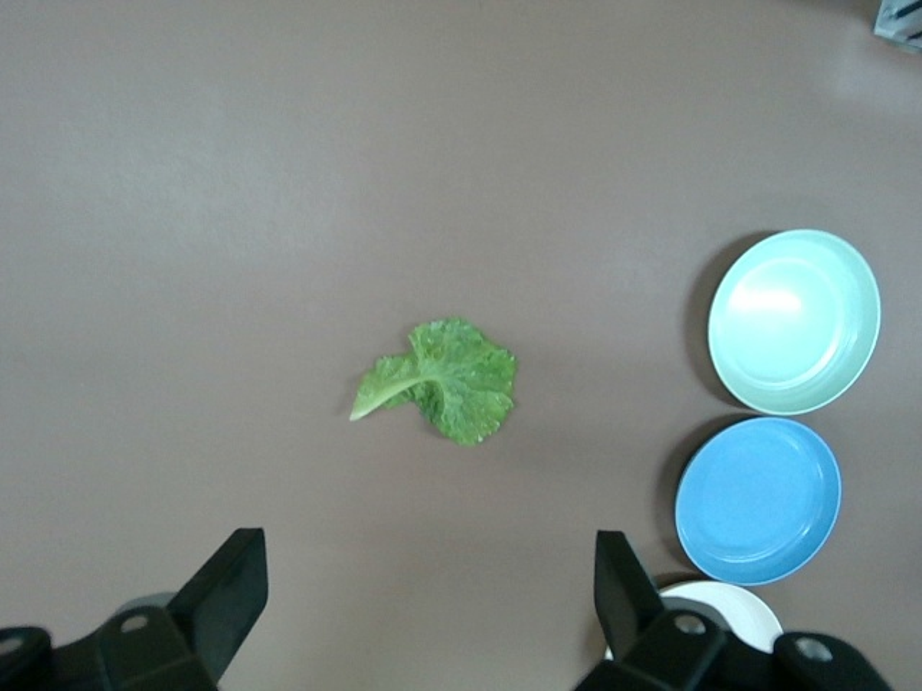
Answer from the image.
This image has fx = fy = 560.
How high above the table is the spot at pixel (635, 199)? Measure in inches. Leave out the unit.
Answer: 0.0
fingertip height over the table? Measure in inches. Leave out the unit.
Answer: 16.4
